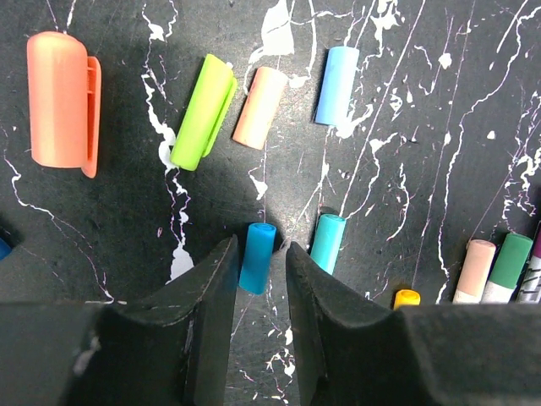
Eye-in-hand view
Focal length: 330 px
The Euclidean distance from the teal cap seen at (513, 253) to the blue cap seen at (262, 233) measures six inches.
